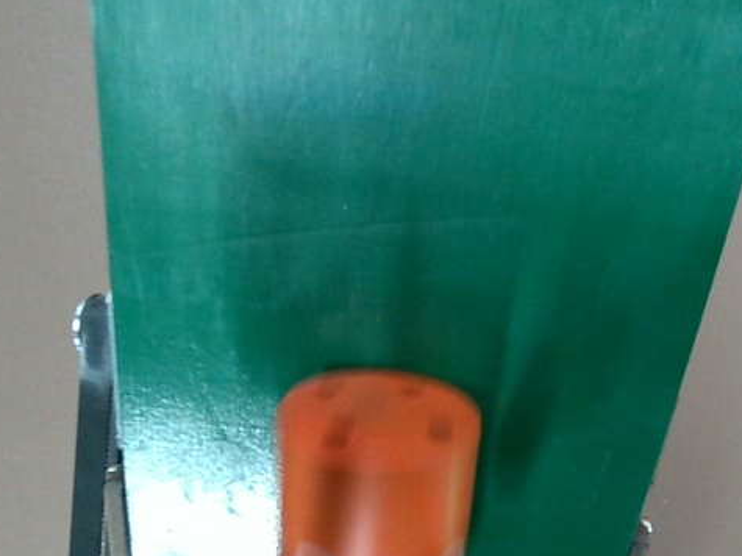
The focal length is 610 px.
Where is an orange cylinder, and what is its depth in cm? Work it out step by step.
Location: (378, 445)
Opposite edges: (281, 552), (463, 552)
Span in the image = 463 - 281 = 182 px
True span ≈ 3.9 cm
Distance from the camera = focal length · true span / span in the image = 610 · 3.9 / 182 = 13.1 cm
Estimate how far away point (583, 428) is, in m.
0.160
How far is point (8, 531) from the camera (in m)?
0.267
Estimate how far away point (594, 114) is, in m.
0.130
